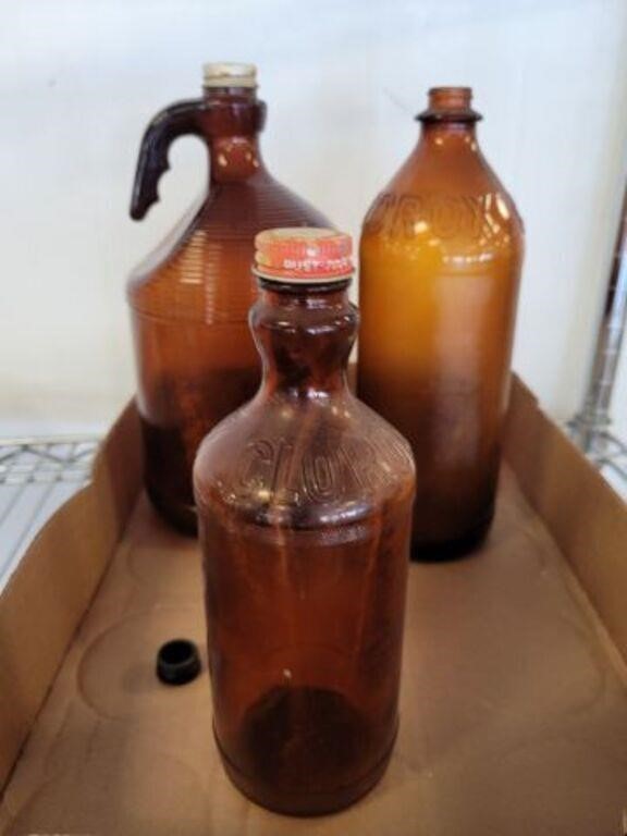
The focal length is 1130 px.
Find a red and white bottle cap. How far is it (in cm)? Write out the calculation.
Location: (304, 255)
Endpoints: (255, 254), (351, 257)
Size in pixels = √((351 − 255)² + (257 − 254)²) = 96 px
Physical size ≈ 4.0 cm
Distance from the camera = focal length × physical size ÷ size in pixels = 1130 × 4.0 ÷ 96 = 47.1 cm
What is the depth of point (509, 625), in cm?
66.5
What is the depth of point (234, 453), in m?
0.510
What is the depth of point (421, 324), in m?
0.667
